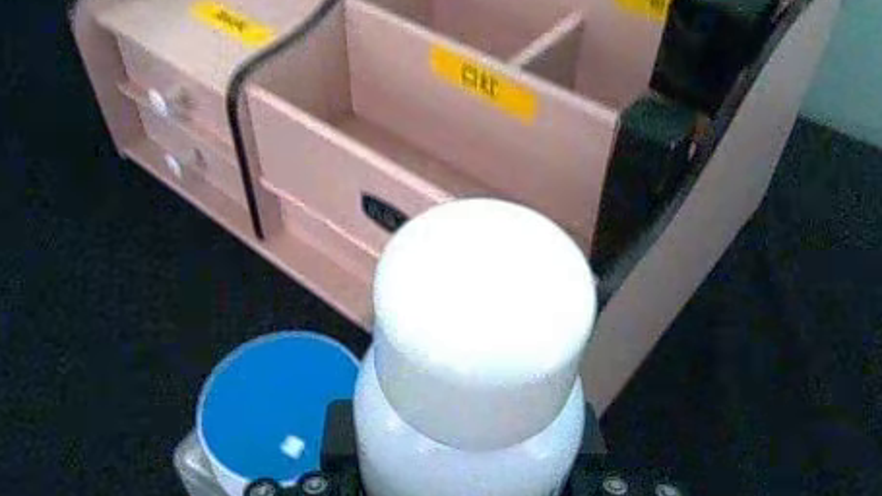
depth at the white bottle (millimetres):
107
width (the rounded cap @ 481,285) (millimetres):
31
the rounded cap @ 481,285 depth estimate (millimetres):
111
